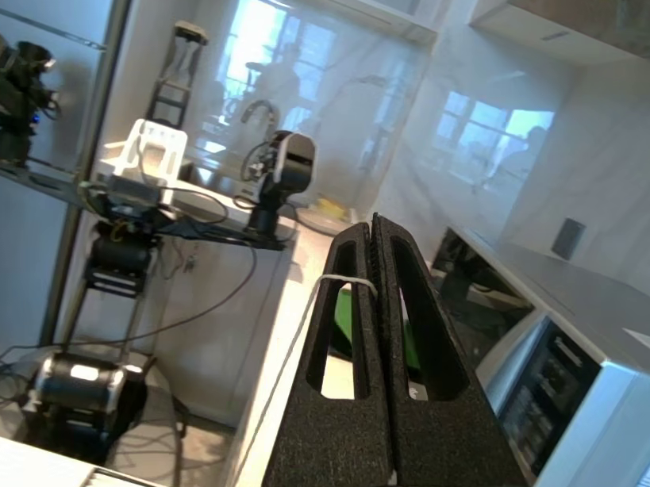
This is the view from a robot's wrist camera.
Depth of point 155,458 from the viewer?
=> 1419 mm.
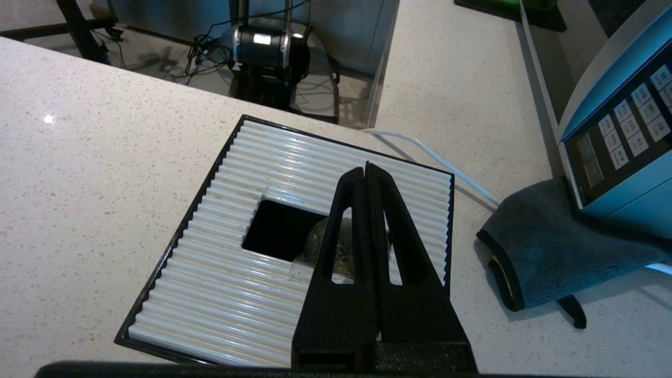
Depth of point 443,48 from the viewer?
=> 541 mm.
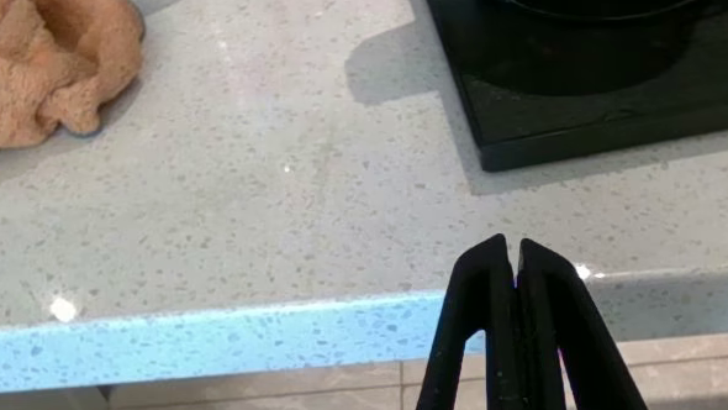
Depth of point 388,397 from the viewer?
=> 1294 mm.
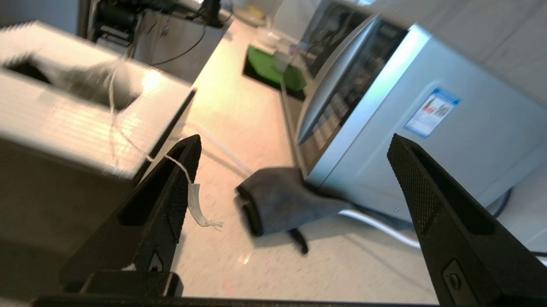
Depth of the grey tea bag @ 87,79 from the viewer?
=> 183 mm.
